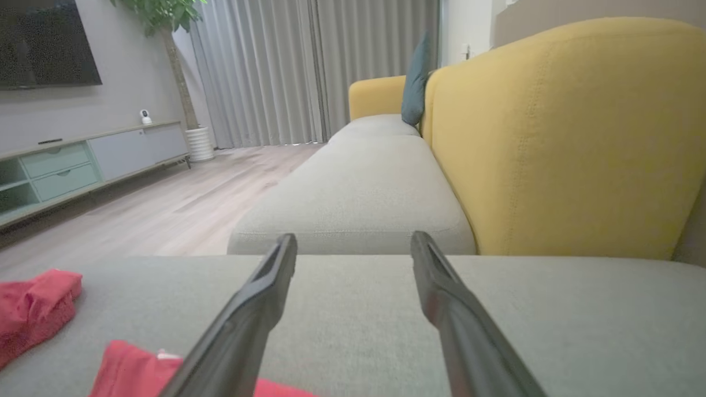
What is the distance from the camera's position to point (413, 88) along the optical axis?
169.4cm

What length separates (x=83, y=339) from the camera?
0.296m

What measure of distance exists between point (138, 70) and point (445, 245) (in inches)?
137.03

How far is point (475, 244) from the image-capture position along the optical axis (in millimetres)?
602

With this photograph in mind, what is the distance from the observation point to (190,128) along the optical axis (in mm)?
3255

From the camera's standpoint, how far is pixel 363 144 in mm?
1306

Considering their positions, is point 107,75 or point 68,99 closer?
point 68,99

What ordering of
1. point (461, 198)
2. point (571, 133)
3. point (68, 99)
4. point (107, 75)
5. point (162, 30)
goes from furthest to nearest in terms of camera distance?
point (162, 30), point (107, 75), point (68, 99), point (461, 198), point (571, 133)

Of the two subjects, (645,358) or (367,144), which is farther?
(367,144)

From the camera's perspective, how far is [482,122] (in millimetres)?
595

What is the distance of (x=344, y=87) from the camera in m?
3.573

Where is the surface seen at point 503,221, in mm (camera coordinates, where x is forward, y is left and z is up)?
(508, -269, -41)

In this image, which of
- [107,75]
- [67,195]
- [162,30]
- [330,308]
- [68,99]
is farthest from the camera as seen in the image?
[162,30]

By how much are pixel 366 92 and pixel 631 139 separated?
2519 millimetres

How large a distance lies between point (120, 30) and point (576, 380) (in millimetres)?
3766

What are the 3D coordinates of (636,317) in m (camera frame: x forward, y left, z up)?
(0.265, -0.281, -0.117)

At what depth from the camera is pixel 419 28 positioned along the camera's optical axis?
325.2cm

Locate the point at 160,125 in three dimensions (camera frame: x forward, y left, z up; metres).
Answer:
(2.618, 1.764, 0.669)

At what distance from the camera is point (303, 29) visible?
3.400m

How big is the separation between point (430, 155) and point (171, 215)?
158.5 centimetres

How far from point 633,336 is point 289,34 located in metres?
3.921

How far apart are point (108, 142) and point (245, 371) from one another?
278.9cm

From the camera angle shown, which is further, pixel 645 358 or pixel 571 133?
pixel 571 133
